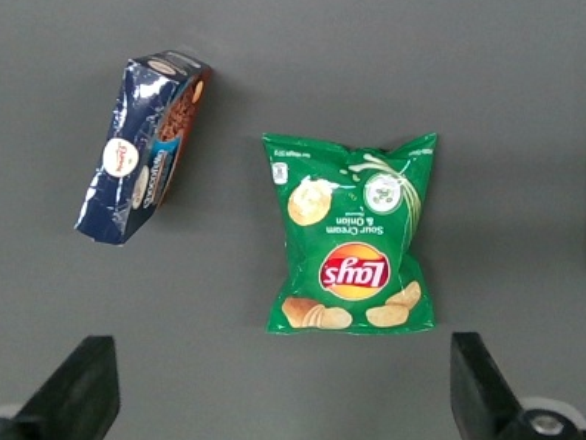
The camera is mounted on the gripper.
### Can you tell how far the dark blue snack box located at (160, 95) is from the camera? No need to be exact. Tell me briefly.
Maybe 44 cm.

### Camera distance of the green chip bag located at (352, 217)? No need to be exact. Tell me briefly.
About 51 cm.

